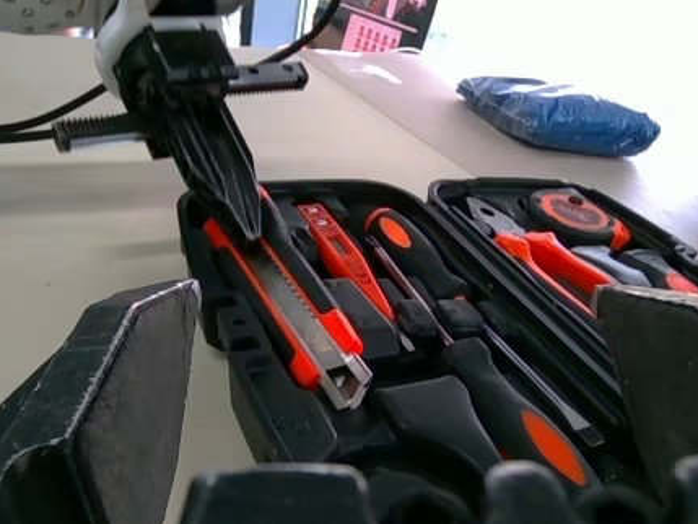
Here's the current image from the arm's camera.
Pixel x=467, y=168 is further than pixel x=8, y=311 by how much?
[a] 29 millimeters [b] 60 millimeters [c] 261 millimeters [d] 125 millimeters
[c] 261 millimeters
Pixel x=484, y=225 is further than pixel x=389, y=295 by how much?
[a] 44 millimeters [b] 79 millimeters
[b] 79 millimeters
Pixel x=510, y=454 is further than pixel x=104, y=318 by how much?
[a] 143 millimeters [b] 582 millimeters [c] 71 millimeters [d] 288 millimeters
[a] 143 millimeters
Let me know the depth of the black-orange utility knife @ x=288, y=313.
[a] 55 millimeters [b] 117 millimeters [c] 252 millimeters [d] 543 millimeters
[c] 252 millimeters
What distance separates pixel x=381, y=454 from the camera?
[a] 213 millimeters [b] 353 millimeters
[a] 213 millimeters
